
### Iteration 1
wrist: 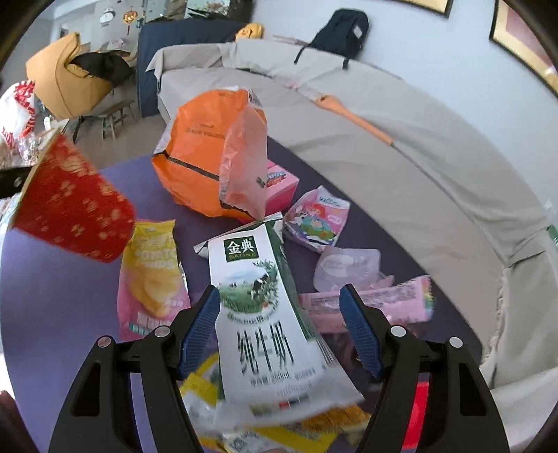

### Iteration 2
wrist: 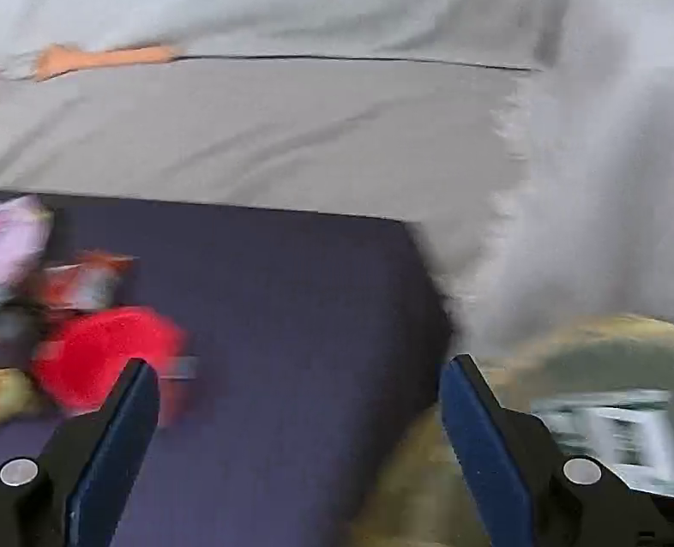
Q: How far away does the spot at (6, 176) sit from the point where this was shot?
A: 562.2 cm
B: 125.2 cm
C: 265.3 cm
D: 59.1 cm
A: D
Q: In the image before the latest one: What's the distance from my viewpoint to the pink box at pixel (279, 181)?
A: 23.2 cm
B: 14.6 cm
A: A
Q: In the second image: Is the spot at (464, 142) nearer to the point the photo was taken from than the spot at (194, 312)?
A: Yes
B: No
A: B
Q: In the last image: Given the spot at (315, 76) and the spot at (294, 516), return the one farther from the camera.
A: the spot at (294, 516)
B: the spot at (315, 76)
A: B
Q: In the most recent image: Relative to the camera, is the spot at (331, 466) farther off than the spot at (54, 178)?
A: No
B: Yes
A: A
